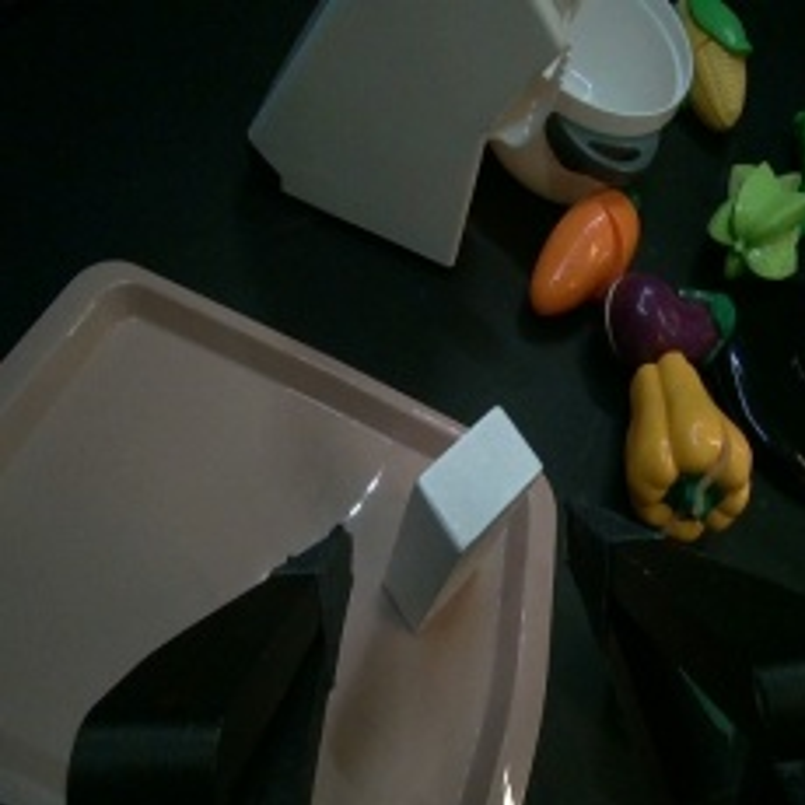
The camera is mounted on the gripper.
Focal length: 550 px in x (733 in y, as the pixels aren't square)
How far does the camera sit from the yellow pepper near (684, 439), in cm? about 22.4 cm
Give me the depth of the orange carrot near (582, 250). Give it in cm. about 28.0 cm
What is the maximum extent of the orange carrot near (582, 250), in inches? about 2.8 in
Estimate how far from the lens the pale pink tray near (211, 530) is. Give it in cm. about 21.6 cm
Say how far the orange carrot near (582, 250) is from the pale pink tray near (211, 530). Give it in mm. about 201 mm
